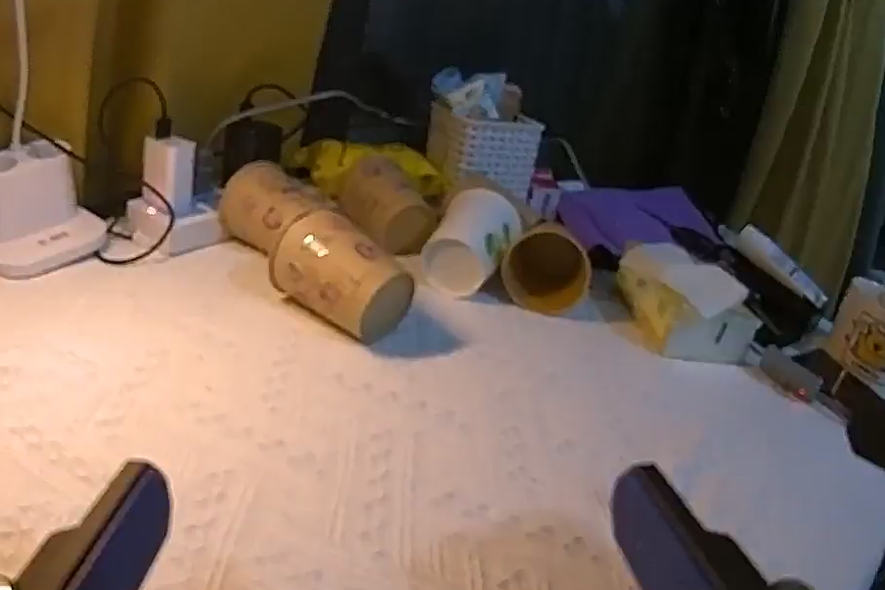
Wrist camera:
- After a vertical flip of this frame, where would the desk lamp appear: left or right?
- left
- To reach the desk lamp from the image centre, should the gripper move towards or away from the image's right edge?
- away from
